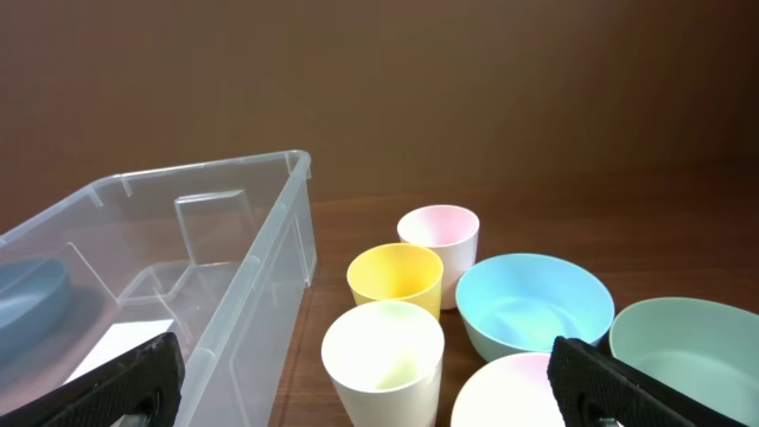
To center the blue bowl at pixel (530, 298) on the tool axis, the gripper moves 14.5 cm to the right and 15.4 cm down.
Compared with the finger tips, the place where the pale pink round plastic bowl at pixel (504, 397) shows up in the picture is lower.
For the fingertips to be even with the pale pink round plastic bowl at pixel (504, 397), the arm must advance 11.1 cm.
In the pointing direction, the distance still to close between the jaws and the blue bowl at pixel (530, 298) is 22.6 cm.
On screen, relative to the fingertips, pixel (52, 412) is lower.
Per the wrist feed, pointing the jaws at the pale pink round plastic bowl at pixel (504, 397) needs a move down.
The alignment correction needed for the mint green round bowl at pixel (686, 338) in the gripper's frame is 23.3 cm to the right and 13.5 cm down.
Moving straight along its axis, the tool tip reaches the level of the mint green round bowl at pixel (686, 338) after 15.2 cm.
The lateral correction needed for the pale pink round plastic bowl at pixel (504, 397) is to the right.
